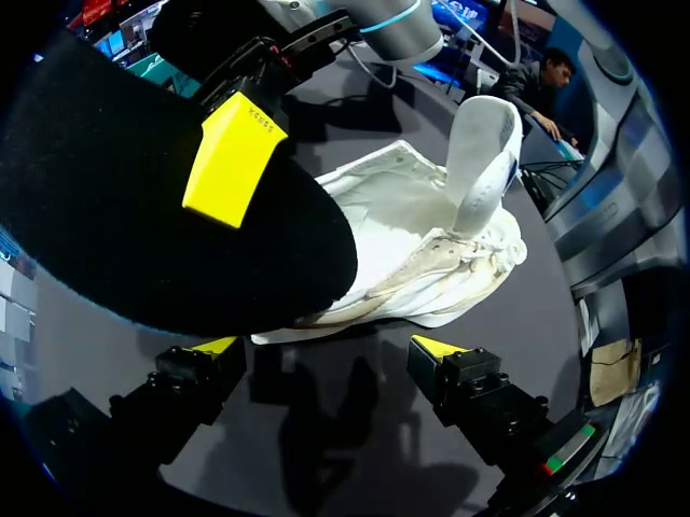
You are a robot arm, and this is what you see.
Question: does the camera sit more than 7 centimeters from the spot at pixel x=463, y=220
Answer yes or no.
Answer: yes

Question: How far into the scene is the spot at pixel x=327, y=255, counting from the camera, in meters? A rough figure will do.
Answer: roughly 0.11 meters

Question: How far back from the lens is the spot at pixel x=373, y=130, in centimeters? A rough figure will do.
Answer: roughly 30 centimeters

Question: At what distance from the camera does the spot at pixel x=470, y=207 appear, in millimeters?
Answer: roughly 81 millimeters

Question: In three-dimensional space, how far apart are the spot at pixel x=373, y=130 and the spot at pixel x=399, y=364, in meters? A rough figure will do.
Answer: roughly 0.31 meters

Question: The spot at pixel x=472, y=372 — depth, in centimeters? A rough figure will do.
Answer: roughly 6 centimeters

